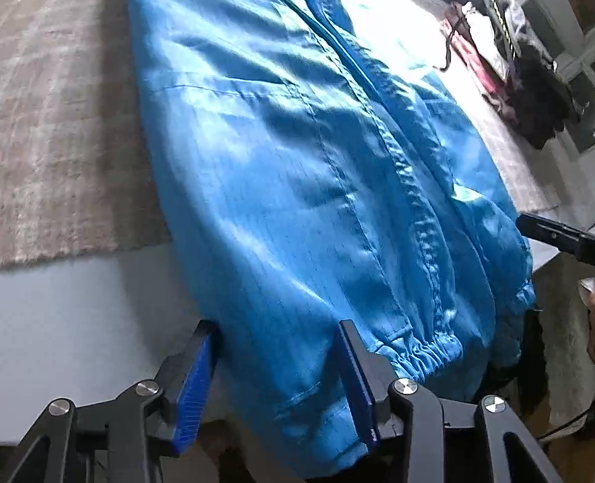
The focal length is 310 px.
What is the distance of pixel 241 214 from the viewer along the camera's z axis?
4.54 inches

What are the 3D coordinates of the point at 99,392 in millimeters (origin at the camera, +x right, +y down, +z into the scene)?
(-78, 60, 94)

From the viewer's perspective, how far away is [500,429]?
0.06 metres

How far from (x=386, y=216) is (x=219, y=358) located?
0.11 meters

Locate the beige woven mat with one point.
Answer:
(4,106)

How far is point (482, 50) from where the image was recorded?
1.222 feet

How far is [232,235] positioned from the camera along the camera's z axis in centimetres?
10.8

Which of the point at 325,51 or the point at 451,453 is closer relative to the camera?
the point at 451,453

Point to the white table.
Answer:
[30,327]

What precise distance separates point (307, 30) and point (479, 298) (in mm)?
217

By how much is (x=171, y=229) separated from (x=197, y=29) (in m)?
0.13

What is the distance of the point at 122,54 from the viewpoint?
5.83 inches

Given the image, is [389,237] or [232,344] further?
[389,237]

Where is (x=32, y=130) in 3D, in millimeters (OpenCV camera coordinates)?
(-138, -59, 110)

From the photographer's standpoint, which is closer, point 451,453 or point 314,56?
point 451,453

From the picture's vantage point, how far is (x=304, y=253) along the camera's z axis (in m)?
0.12

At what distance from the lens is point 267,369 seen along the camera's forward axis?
0.10 m

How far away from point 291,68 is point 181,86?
7.3 cm

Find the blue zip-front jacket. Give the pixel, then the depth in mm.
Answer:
(308, 166), 144 mm

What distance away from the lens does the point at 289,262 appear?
11.9 cm
